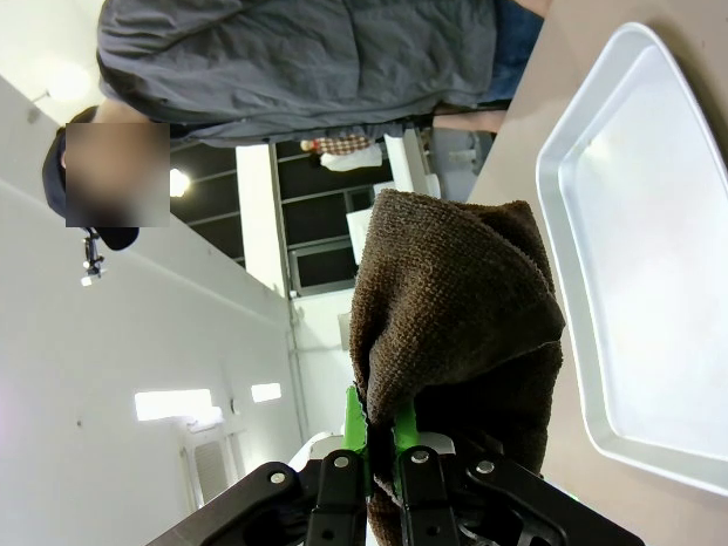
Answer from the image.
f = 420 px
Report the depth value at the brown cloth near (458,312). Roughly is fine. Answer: approximately 114 millimeters
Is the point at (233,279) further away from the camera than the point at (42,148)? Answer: yes
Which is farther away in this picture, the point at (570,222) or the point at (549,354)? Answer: the point at (570,222)
